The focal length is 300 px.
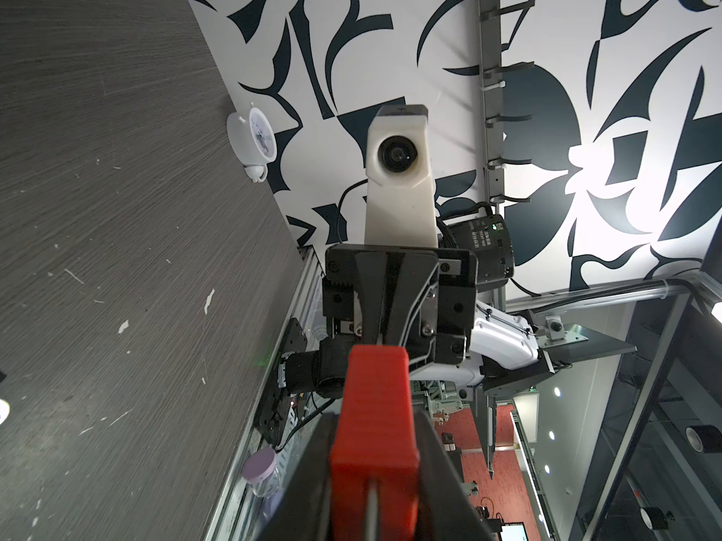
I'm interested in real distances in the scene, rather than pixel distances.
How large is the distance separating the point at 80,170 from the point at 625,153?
0.838 meters

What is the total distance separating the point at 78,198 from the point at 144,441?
0.212 m

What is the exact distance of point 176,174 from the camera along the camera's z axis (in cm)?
37.3

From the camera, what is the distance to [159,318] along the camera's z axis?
1.067 ft

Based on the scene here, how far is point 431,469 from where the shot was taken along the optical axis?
7.2 cm

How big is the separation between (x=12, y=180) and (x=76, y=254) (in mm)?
61

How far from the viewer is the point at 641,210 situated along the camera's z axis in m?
0.635

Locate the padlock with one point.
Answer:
(374, 411)

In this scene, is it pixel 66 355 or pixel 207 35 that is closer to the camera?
pixel 66 355

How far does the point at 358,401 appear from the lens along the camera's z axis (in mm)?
83

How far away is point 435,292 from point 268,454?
36.5 cm

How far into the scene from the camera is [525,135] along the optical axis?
0.570 meters

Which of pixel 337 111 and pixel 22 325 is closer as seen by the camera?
pixel 22 325

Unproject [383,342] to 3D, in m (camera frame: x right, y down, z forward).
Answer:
(0.011, 0.030, 0.139)

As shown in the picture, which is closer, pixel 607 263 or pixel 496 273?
pixel 496 273

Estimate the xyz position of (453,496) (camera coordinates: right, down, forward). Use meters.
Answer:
(0.020, 0.044, 0.065)

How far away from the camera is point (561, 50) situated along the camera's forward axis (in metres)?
0.489

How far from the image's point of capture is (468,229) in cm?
25.5
